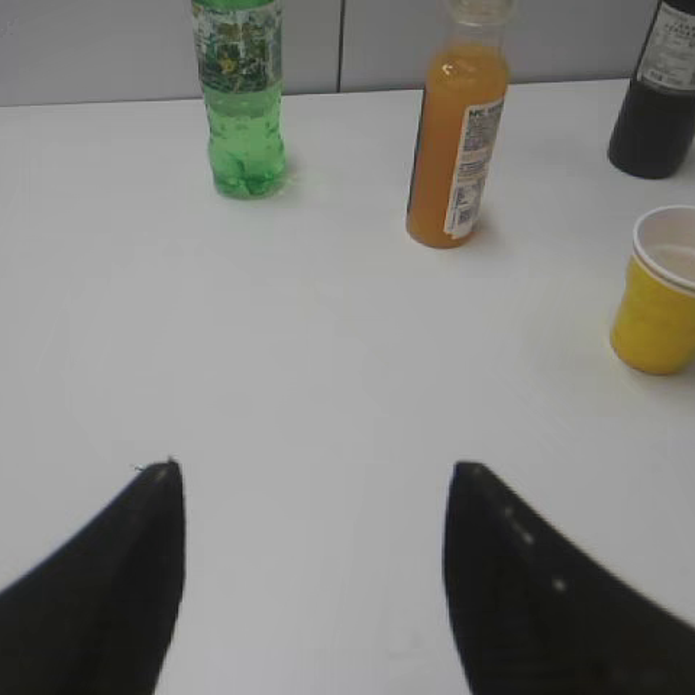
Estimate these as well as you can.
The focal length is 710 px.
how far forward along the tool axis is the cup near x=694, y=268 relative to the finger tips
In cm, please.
29.7 cm.
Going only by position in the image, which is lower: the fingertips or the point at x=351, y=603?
The point at x=351, y=603.
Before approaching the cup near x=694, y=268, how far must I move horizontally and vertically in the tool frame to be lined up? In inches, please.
8.7 in right, 1.6 in down.
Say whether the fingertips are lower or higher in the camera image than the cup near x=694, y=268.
Lower.
